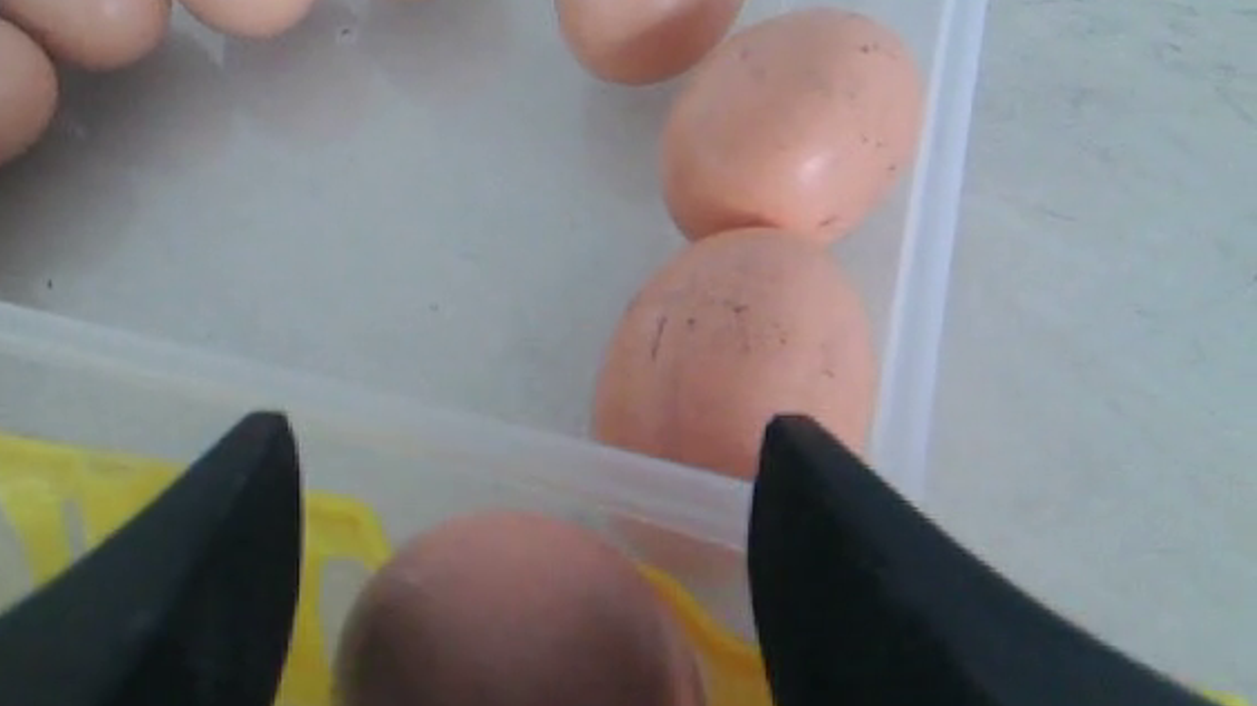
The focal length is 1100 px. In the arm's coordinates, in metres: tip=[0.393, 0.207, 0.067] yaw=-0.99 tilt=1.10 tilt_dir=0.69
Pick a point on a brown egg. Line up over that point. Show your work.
Brown egg: pixel (521, 657)
Going straight down, the gripper lands at: (546, 525)
Error right in the picture: about -0.002 m
Error up in the picture: about -0.016 m
Picture right, in the arm's axes = (cos(yaw), sin(yaw)) = (cos(-0.99), sin(-0.99)) = (0.549, -0.836)
Picture up, in the arm's axes = (-sin(yaw), cos(yaw)) = (0.836, 0.549)
Move = error right * picture right + error up * picture up = -0.002 * (0.549, -0.836) + (-0.016) * (0.836, 0.549) = (-0.014, -0.007) m
Target = tip + move = (0.393, 0.207) + (-0.014, -0.007) = (0.379, 0.200) m
Distance to move = sqrt((-0.014)^2 + (-0.007)^2) = 0.016 m
Lined up already (within 0.02 m)? 0.016 < 0.02, so yes
